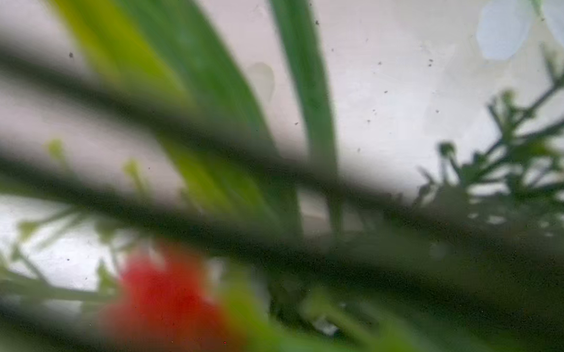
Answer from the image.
Q: Need to know the nearer one: the spot at (22, 20) or the spot at (463, 112).
A: It's the spot at (22, 20).
Q: Depth to the spot at (496, 83), please.
A: About 0.230 meters from the camera.
Q: How far from the camera would you say the spot at (453, 129) is?
A: I'd estimate 0.221 meters.
Q: Please report the distance between the lens and the spot at (476, 51).
A: Its depth is about 0.222 meters.
Q: Depth estimate for the spot at (372, 2), please.
A: The spot at (372, 2) sits about 0.193 meters away.
Q: Looking at this photo, what's the depth of the spot at (41, 14)?
A: The depth is 0.125 meters.
Q: dist the spot at (496, 83) to the spot at (372, 2)?
A: 0.086 meters
